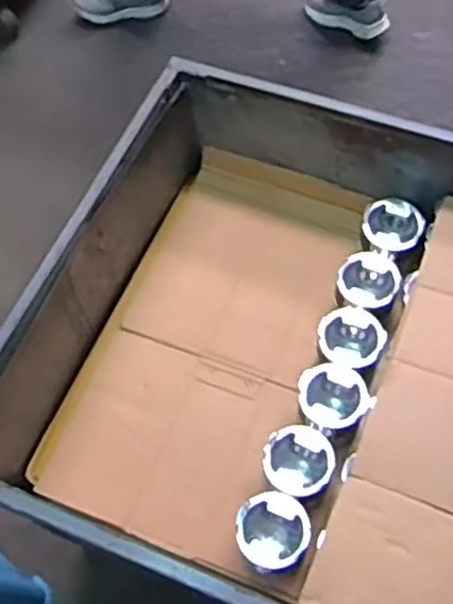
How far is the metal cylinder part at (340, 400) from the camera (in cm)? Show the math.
Edge pixels: (297, 400), (373, 400)
True size: about 11.7 cm
Size in the image = 373 - 297 = 76 px
Focal length: about 730 px
Distance from the camera = focal length * true size / size in the image = 730 * 11.7 / 76 = 112.4 cm
